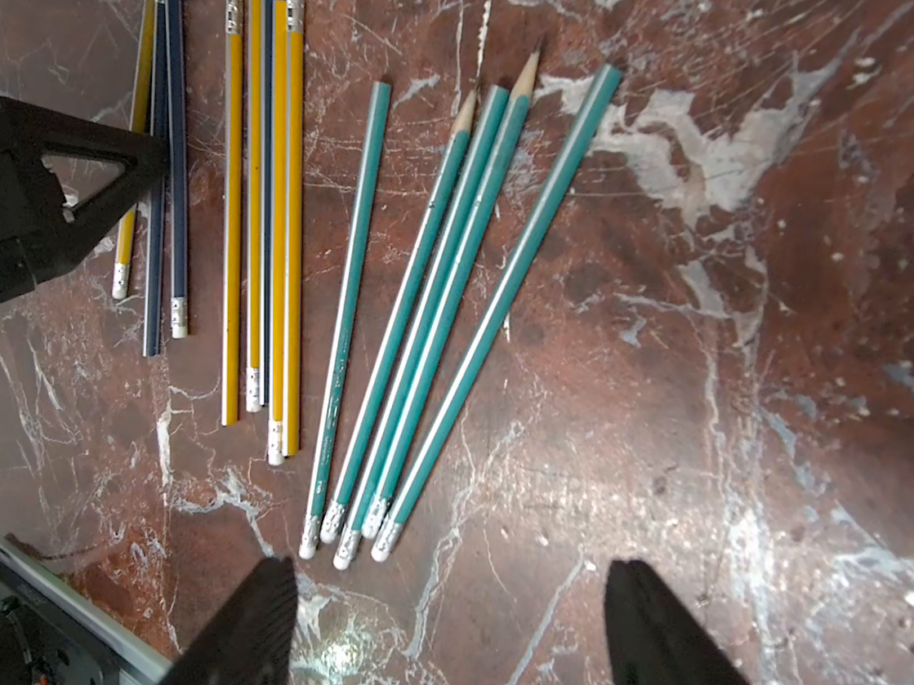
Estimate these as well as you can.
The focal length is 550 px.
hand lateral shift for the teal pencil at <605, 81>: Right by 4.6 cm.
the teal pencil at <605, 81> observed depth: 16.5 cm.
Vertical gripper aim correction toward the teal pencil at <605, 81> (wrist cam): Up.
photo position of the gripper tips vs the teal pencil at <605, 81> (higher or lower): Lower.
